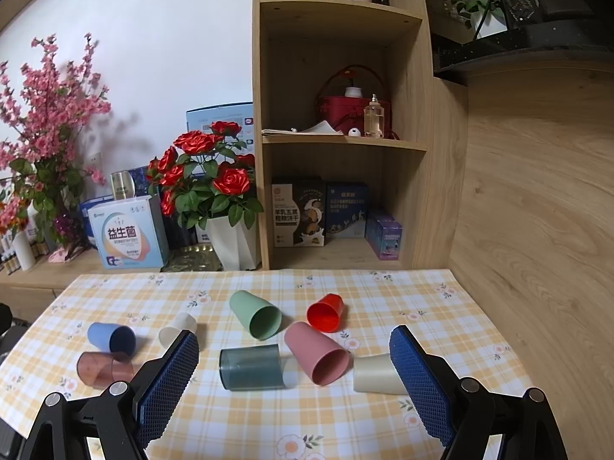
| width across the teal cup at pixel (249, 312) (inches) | 2.5 |
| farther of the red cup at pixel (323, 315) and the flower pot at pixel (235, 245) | flower pot |
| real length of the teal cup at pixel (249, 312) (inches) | 4.4 |
